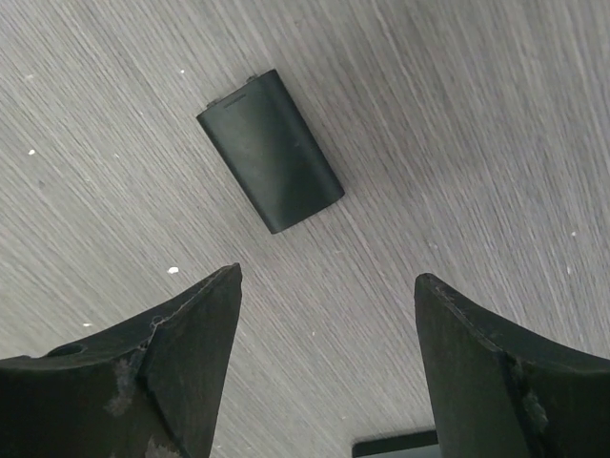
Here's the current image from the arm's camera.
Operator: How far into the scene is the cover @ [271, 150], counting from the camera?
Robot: Close to 179 mm.
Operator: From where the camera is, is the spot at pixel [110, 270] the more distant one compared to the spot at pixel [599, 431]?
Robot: yes
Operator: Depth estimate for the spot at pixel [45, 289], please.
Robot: Maybe 221 mm.
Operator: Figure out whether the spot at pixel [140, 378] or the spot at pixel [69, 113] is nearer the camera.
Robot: Closer: the spot at pixel [140, 378]
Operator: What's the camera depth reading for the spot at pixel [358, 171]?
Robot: Somewhere near 189 mm.
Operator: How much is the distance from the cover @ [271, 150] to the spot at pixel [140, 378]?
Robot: My estimate is 121 mm.
